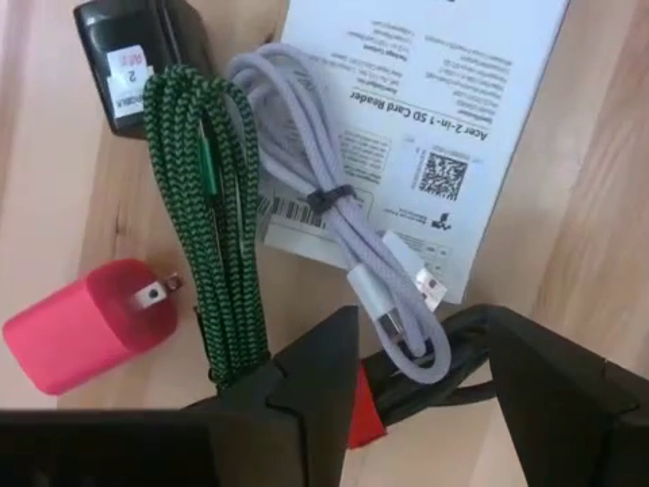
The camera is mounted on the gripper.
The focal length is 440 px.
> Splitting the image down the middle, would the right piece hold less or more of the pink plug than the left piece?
less
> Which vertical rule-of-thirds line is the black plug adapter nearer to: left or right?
left
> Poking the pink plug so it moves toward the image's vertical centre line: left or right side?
left
